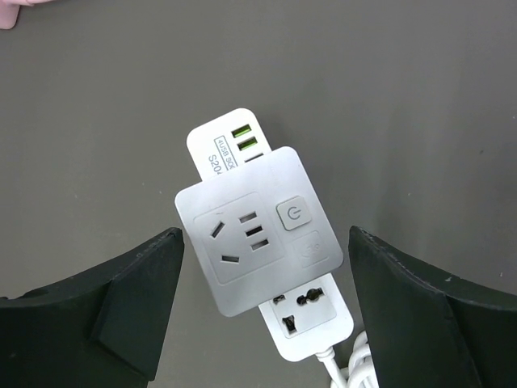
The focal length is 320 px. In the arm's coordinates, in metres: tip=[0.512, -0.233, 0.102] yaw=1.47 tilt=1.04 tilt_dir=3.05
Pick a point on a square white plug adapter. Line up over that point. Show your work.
Square white plug adapter: pixel (254, 230)
Where the gripper would land: (264, 235)
Gap right in the picture ≈ -0.004 m
Gap up in the picture ≈ 0.002 m
Picture right, in the arm's axes = (cos(yaw), sin(yaw)) = (cos(1.47), sin(1.47)) = (0.101, 0.995)
Picture up, in the arm's axes = (-sin(yaw), cos(yaw)) = (-0.995, 0.101)
Move = gap right · picture right + gap up · picture up = -0.004 · (0.101, 0.995) + 0.002 · (-0.995, 0.101) = (-0.002, -0.004) m
Goal = tip + move = (0.512, -0.233) + (-0.002, -0.004) = (0.510, -0.237) m
Length of the move = √((-0.002)² + (-0.004)²) = 0.004 m
Lined up before the move (within 0.02 m)? 0.004 < 0.02, so yes
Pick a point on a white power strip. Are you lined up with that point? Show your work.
White power strip: pixel (310, 318)
Where the gripper would land: (264, 235)
Gap right in the picture ≈ 0.027 m
Gap up in the picture ≈ -0.049 m
Picture right, in the arm's axes = (cos(yaw), sin(yaw)) = (cos(1.47), sin(1.47)) = (0.101, 0.995)
Picture up, in the arm's axes = (-sin(yaw), cos(yaw)) = (-0.995, 0.101)
Move = gap right · picture right + gap up · picture up = 0.027 · (0.101, 0.995) + (-0.049) · (-0.995, 0.101) = (0.051, 0.022) m
Goal = tip + move = (0.512, -0.233) + (0.051, 0.022) = (0.563, -0.211) m
Length of the move = √(0.051² + 0.022²) = 0.056 m
Lined up (within 0.02 m)? 0.056 ≥ 0.02, so no
